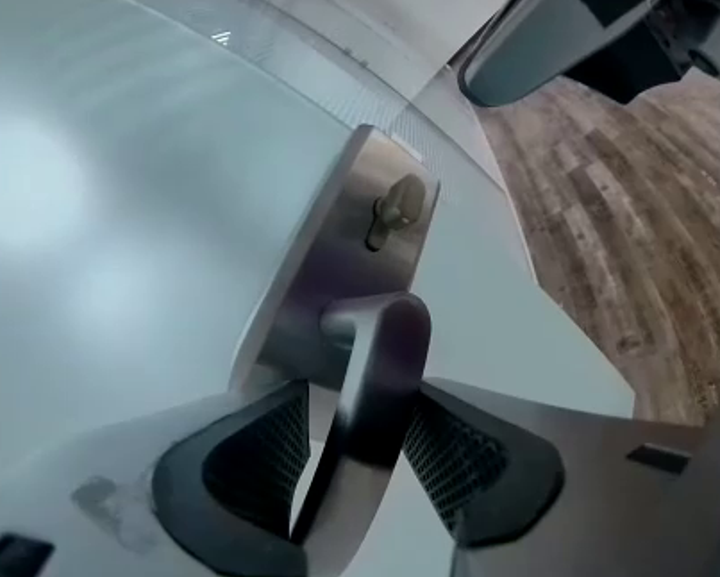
Q1. The lever at 372,365 and the plate at 347,247: which is further from the camera? Use a full sentence.
A1. Comparing the plate at 347,247 and the lever at 372,365, the more distant object is the plate.

Q2. In this image, which is closer: the spot at pixel 495,131 or the spot at pixel 240,27? Use a full sentence.
A2. Between the spot at pixel 495,131 and the spot at pixel 240,27, the one more in the foreground is the spot at pixel 240,27.

Q3. What's the straight distance from the lever at 372,365 over to the spot at pixel 535,70, in inches? Use a full sentence.
A3. The vector from the lever at 372,365 to the spot at pixel 535,70 has a length of 5.0 inches.

Q4. In this picture, how far from the camera is the spot at pixel 418,447, in inches? Use a full sentence.
A4. The distance from the camera to the spot at pixel 418,447 comes out to 3.6 inches.

Q5. At what distance from the camera does the spot at pixel 267,38 appear, in inches? Use a full sentence.
A5. From the viewpoint of this photo, the spot at pixel 267,38 is 27.0 inches away.

Q6. Estimate the camera's range to the spot at pixel 535,70. Measure in inches. Use a full sentence.
A6. The camera is separated from the spot at pixel 535,70 by 2.9 inches.

Q7. Depth estimate for the spot at pixel 465,138, please. Measure in inches. Use a full sentence.
A7. From the lens, the spot at pixel 465,138 is about 60.4 inches away.

Q8. Can you tell how far the spot at pixel 356,200 is from the camera, in inches? Use a full sentence.
A8. The depth at the spot at pixel 356,200 is 5.0 inches.

